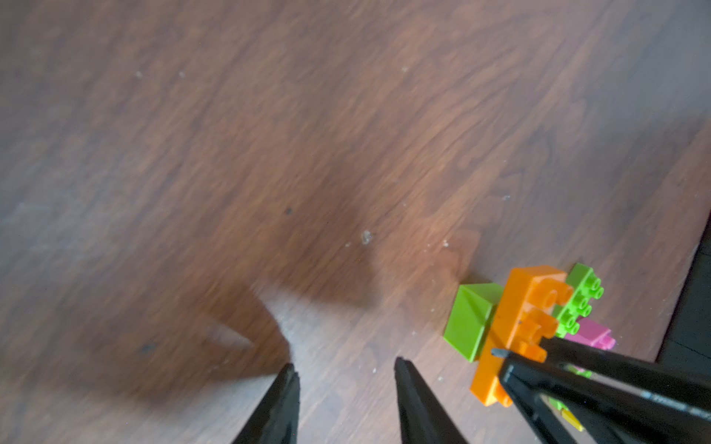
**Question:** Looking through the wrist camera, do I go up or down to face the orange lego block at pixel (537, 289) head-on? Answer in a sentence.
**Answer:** To point straight at the orange lego block at pixel (537, 289), the robot's hand shifts in its camera picture up.

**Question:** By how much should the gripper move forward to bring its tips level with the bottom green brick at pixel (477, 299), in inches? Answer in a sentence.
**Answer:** Counting only the direction the gripper points, the bottom green brick at pixel (477, 299) is ahead of the jaw tips by 1.4 inches.

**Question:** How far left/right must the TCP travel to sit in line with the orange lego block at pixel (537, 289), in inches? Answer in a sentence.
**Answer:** In the left-right direction, the orange lego block at pixel (537, 289) is displaced from the claw by 3.3 inches right.

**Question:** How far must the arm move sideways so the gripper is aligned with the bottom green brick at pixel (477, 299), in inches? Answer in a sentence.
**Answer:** Measured sideways from the fingers, the position of the bottom green brick at pixel (477, 299) is 2.5 inches right.

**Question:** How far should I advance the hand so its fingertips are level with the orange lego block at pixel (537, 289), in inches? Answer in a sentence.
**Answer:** To be level with the orange lego block at pixel (537, 289), the gripper must still advance 1.0 inches.

